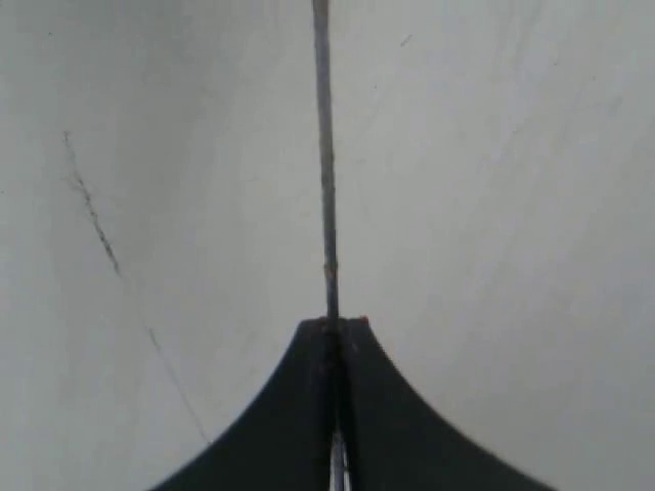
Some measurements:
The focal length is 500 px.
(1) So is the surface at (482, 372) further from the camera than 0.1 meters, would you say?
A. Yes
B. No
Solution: A
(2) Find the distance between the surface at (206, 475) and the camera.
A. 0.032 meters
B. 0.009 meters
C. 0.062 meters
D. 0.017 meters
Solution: C
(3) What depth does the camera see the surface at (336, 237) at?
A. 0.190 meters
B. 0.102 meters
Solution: A
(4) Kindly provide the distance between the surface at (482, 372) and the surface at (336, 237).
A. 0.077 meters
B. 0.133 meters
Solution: A
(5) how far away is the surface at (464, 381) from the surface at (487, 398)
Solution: 0.012 meters
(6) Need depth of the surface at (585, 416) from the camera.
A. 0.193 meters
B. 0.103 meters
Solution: A
